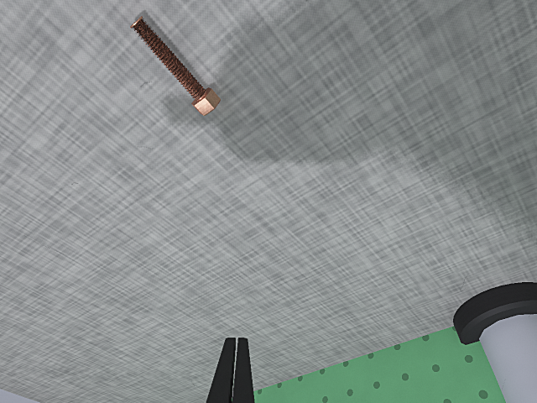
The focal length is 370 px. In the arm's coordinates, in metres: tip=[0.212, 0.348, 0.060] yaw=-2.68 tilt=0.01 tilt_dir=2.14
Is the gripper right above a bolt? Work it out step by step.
Bolt: at (177, 67)
Going straight down, the gripper lands at: (252, 145)
Offset right in the image ≈ -0.036 m
Offset up in the image ≈ 0.049 m
Image right, in the arm's axes = (cos(yaw), sin(yaw)) = (cos(-2.68), sin(-2.68)) = (-0.895, -0.445)
Image up, in the arm's axes = (-sin(yaw), cos(yaw)) = (0.445, -0.895)
Move = offset right * image right + offset up * image up = -0.036 * (-0.895, -0.445) + 0.049 * (0.445, -0.895) = (0.054, -0.028) m
Goal = tip + move = (0.212, 0.348) + (0.054, -0.028) = (0.266, 0.320) m
Distance to move = sqrt(0.054^2 + (-0.028)^2) = 0.061 m
Lined up (within 0.02 m)? 0.061 >= 0.02, so no
